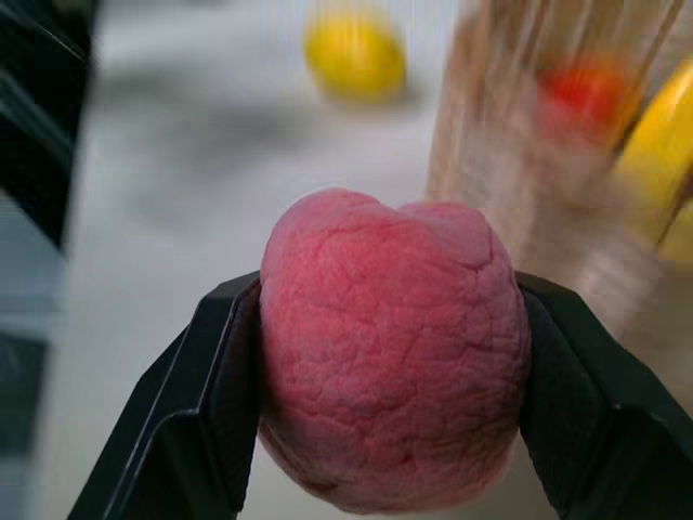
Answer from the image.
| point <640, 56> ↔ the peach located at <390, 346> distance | 248 mm |
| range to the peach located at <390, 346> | 67 mm |
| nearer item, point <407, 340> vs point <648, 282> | point <407, 340> |
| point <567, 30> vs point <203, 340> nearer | point <203, 340> |
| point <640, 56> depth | 223 mm |
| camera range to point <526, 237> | 136 mm |
